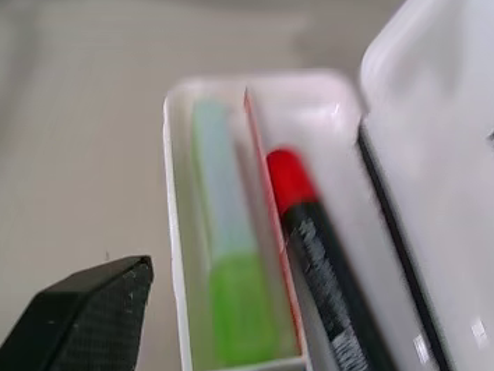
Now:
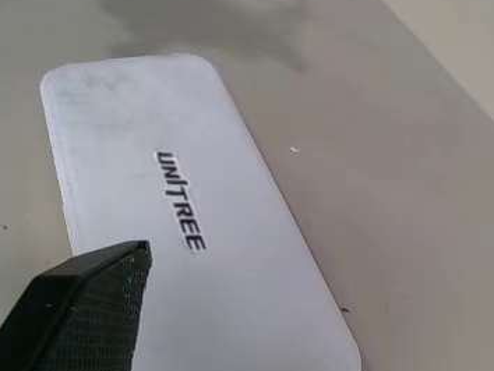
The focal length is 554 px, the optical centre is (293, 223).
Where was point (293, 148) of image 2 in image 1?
hidden
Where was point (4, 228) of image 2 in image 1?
hidden
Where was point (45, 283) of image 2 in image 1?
on the gripper
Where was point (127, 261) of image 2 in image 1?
on the gripper
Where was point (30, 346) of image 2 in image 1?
on the gripper
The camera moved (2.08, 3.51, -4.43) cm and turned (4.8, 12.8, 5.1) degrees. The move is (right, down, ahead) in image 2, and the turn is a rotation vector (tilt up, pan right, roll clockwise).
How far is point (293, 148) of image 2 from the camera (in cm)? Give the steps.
Match in image 1: hidden, so can't triangulate
Depth by eye ≈ 27.6 cm
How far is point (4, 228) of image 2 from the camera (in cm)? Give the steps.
Match in image 1: hidden, so can't triangulate
Depth by eye ≈ 22.2 cm
